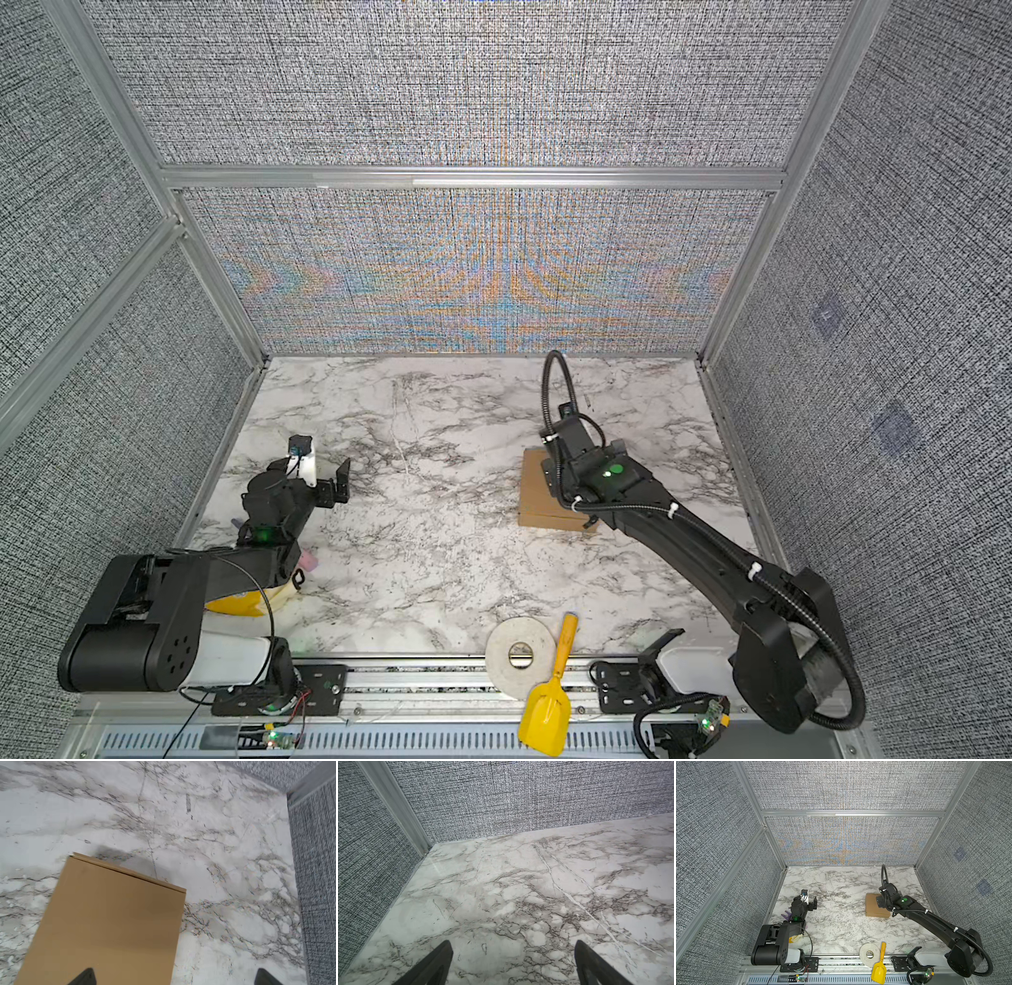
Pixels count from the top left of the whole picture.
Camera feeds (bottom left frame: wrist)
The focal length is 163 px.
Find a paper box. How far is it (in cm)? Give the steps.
Location: (107, 932)
Edge pixels: (36, 931), (175, 955)
Apparent size = sqrt((175 - 36)**2 + (955 - 931)**2) = 141 px
True size ~ 15.3 cm
Depth = focal length * true size / apparent size = 163 * 15.3 / 141 = 17.7 cm
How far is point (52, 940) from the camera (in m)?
0.170
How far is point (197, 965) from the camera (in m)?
0.264
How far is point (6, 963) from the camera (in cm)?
19.1
